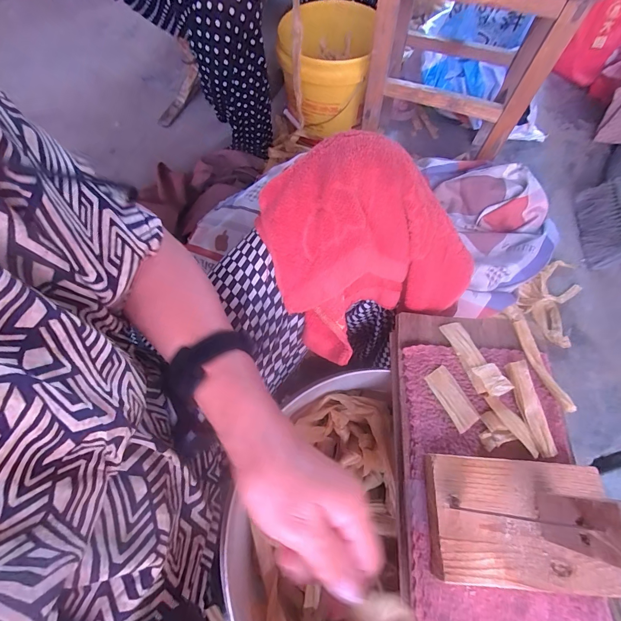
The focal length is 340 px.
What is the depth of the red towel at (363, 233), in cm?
34.0
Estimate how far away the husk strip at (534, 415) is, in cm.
32.1
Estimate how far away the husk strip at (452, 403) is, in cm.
32.7
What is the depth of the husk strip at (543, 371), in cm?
34.0
